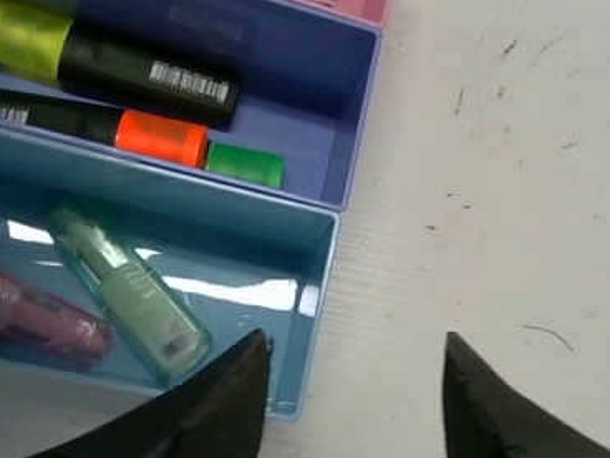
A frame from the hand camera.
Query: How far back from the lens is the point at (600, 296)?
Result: Looks like 31.7 cm.
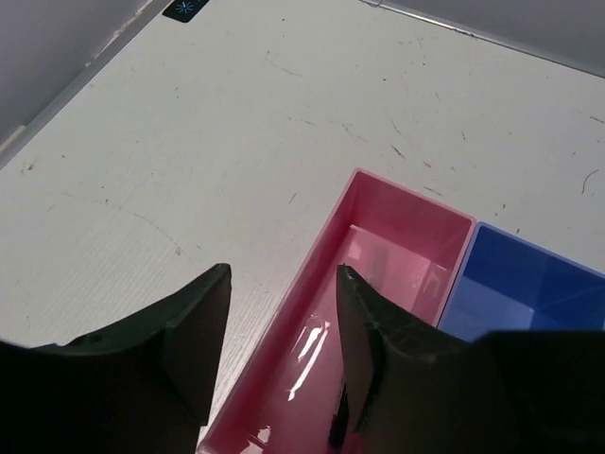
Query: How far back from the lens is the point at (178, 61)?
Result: Looks like 35.9 cm.
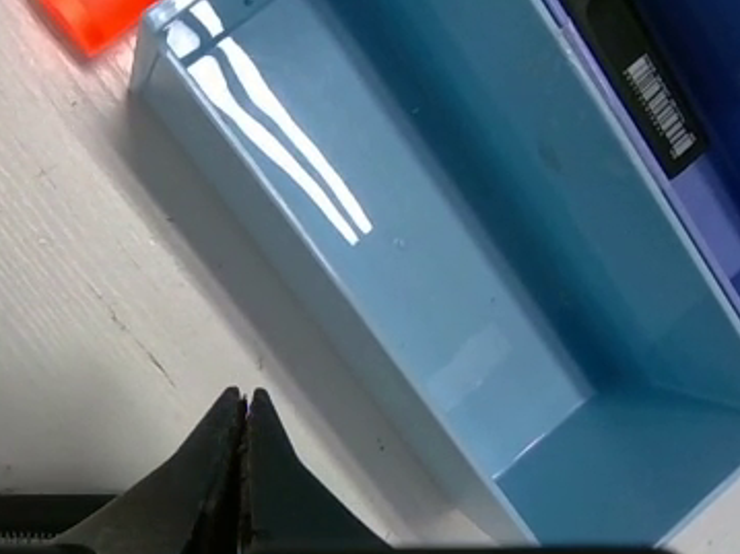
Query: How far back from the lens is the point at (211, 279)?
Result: Looks like 23.1 cm.
